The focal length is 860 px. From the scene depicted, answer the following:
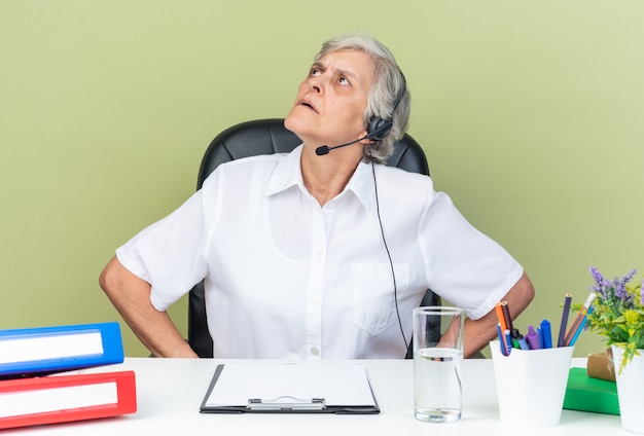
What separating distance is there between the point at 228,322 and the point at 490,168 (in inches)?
37.6

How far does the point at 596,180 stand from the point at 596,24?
45 centimetres

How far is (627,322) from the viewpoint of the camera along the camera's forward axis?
1.08 meters

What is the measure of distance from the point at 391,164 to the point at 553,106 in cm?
62

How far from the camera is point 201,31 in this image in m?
2.46

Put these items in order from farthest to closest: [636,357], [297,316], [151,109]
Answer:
[151,109]
[297,316]
[636,357]

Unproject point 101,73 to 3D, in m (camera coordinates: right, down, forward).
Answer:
(-0.63, -0.41, 2.45)

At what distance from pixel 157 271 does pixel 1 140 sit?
0.82 metres

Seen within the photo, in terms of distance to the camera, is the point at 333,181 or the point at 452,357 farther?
the point at 333,181

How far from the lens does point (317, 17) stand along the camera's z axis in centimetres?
247

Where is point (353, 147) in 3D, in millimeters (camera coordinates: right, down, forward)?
(75, -167, 2043)

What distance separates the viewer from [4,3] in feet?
7.96

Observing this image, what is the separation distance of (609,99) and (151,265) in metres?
1.39

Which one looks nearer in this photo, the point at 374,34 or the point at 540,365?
the point at 540,365

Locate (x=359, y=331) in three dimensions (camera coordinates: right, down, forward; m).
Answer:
(0.08, 0.25, 1.91)

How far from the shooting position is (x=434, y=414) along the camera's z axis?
113cm

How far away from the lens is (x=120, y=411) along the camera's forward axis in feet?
3.66

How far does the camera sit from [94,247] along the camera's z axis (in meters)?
2.48

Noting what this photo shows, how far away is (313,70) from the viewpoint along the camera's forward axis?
2.04 m

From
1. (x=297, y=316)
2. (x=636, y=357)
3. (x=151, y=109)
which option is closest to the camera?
(x=636, y=357)

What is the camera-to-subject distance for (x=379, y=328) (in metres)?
1.93

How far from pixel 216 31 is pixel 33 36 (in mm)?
517

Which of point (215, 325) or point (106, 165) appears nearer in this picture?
point (215, 325)
